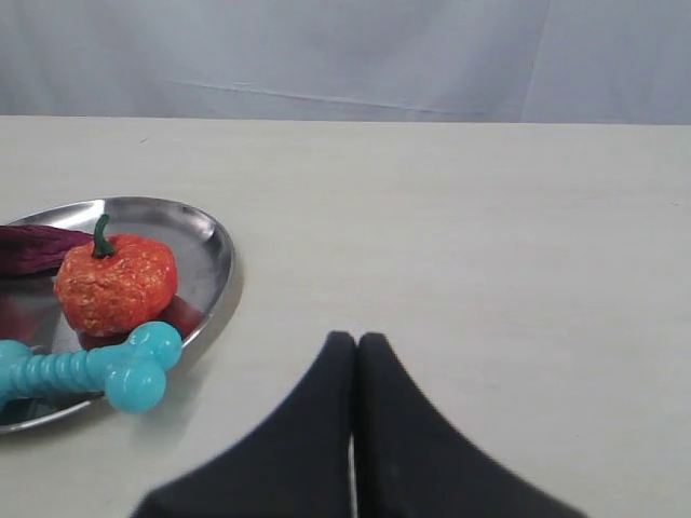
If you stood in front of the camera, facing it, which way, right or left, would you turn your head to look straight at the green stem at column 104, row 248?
Right

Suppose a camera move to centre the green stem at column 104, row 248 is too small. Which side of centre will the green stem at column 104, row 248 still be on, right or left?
Left

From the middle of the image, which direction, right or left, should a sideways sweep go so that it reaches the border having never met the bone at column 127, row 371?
Right

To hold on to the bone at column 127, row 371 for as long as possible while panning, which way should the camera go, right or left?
Left

